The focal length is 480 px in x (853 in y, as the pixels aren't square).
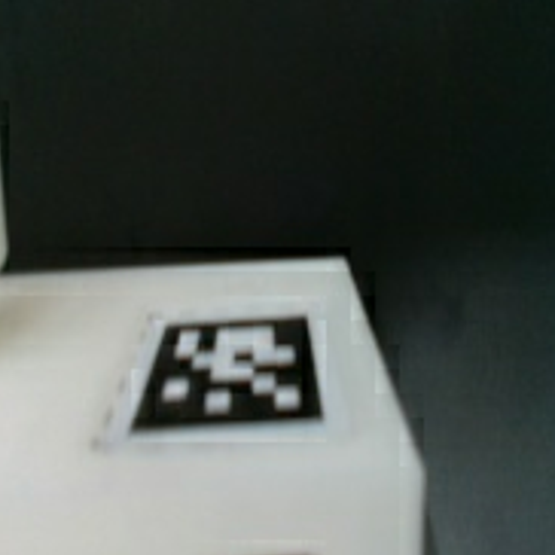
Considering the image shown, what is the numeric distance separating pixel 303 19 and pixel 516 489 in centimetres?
6.9

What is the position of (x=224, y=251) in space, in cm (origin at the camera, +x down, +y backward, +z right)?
(-0.3, -9.3, -1.0)

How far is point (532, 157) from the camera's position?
0.09 m

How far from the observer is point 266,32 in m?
0.09

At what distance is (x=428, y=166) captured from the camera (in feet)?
0.29

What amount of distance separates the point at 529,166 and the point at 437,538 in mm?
46

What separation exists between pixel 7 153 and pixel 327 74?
0.06 meters

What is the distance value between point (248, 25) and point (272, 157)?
14 millimetres

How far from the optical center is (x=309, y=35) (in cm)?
8.7

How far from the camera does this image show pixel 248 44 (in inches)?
3.42

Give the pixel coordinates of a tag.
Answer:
(236, 373)

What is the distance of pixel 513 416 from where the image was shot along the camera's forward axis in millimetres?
97

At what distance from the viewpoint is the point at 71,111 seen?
3.50 inches

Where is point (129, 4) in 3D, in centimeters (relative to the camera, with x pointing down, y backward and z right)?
(-2.7, -8.6, -2.6)

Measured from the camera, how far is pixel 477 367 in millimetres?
96
